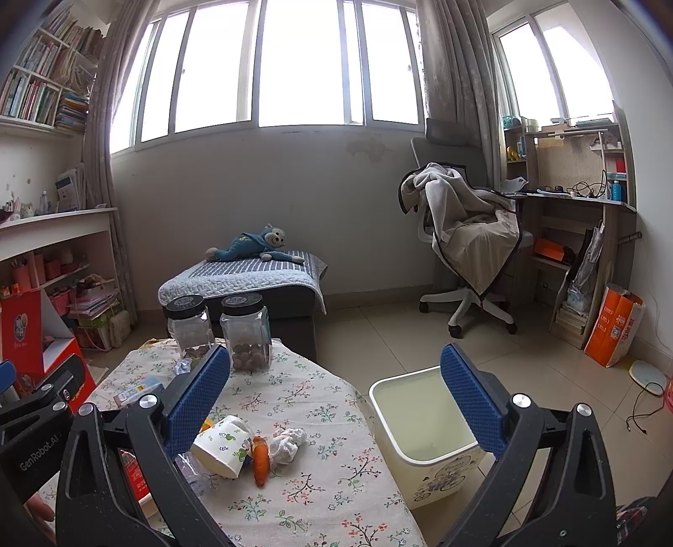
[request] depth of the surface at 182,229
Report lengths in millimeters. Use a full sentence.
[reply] The camera is separated from the surface at 182,229 by 1233 millimeters.
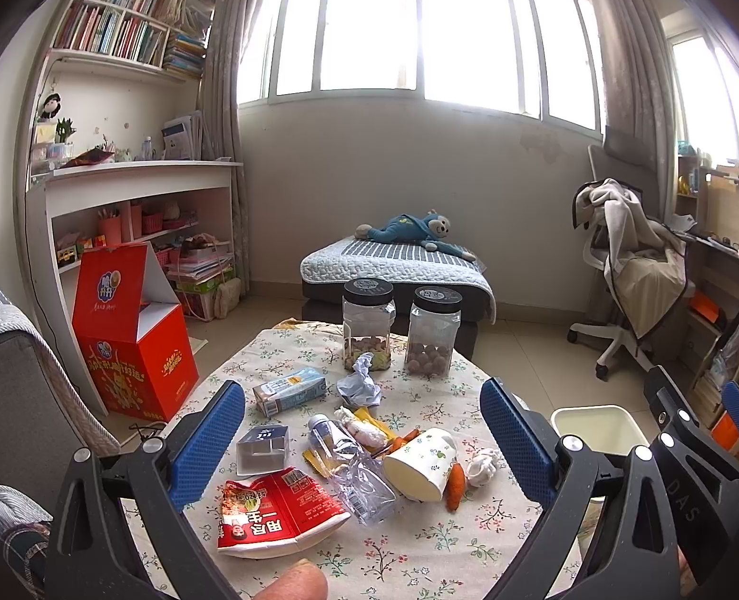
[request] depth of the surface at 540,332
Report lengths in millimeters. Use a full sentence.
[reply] The camera is separated from the surface at 540,332 by 1308 millimeters.
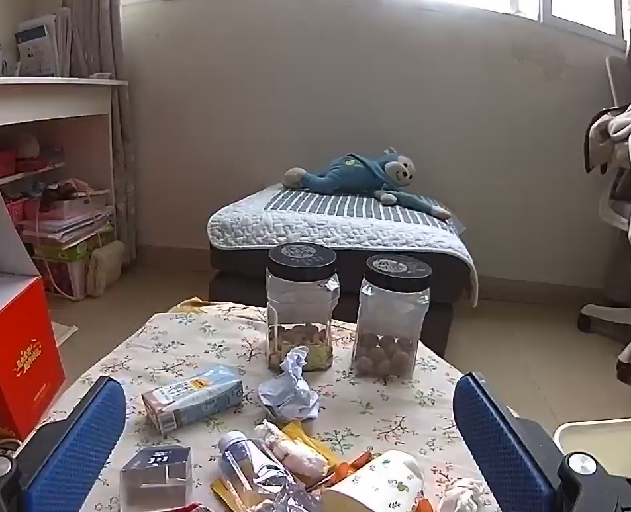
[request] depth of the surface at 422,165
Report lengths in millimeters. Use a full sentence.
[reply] The camera is separated from the surface at 422,165 by 1341 millimeters.
